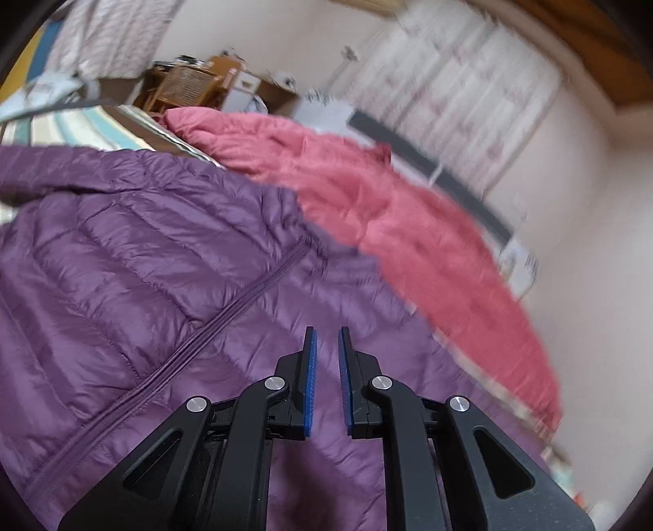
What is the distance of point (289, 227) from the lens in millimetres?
275

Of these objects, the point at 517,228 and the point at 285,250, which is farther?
the point at 517,228

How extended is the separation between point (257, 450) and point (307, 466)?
0.289ft

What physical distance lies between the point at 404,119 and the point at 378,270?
6.992ft

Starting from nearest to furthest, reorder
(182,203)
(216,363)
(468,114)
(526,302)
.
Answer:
(216,363) → (182,203) → (468,114) → (526,302)

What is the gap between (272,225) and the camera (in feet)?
0.869

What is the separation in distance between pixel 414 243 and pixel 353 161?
2.097ft

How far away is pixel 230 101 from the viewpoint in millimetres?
1520

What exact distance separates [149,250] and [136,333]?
73 millimetres

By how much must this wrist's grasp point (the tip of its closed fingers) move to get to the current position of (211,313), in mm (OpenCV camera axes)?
(-78, -10, 26)

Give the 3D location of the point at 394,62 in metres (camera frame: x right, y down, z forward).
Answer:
(0.624, -1.924, 1.620)

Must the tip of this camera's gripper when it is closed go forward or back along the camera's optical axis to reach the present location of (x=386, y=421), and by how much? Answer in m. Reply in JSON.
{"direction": "back", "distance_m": 0.067}

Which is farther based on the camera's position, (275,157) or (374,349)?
(275,157)

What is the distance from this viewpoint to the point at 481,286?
0.752 meters

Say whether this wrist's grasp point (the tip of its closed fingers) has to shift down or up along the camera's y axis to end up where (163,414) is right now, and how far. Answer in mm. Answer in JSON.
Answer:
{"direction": "down", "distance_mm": 33}

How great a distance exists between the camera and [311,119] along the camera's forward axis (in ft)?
6.842

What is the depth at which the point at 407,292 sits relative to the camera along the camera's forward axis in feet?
1.504

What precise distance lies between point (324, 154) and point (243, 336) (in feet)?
2.556

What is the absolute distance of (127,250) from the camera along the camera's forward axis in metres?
0.142

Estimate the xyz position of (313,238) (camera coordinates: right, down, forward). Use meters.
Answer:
(-0.014, -0.041, 0.297)

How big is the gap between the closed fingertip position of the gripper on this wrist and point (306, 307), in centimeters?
8.7

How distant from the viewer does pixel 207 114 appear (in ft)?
1.846

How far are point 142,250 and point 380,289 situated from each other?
24.4 cm

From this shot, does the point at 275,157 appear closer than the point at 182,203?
No

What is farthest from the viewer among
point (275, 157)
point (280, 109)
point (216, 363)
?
point (280, 109)

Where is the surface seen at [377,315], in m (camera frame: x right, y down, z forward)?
(0.053, 0.043, 0.252)

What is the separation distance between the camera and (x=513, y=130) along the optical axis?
1467 mm
